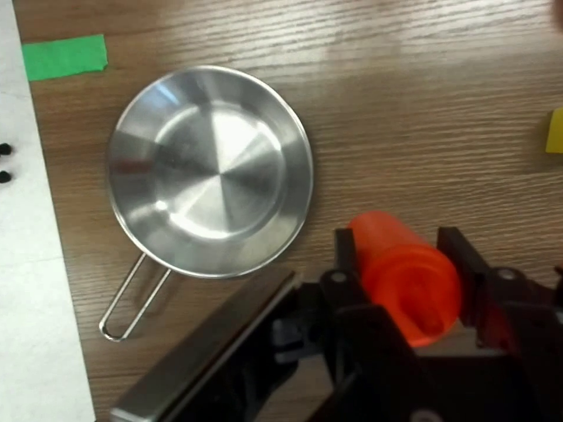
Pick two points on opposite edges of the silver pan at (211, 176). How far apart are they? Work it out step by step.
Real span ≈ 13.2 cm
Opposite edges: (110, 201), (307, 210)
Span in the image = √((307 - 110)² + (210 - 201)²) = 197 px
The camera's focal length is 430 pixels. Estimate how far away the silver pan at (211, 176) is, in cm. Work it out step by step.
Distance from the camera = focal length × real span / span in the image = 430 × 13.2 / 197 = 28.8 cm
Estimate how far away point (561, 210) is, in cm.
30.2
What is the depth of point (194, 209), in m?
0.31
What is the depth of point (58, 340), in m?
1.14
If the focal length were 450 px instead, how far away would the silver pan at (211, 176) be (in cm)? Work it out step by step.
Distance from the camera = focal length × real span / span in the image = 450 × 13.2 / 197 = 30.2 cm
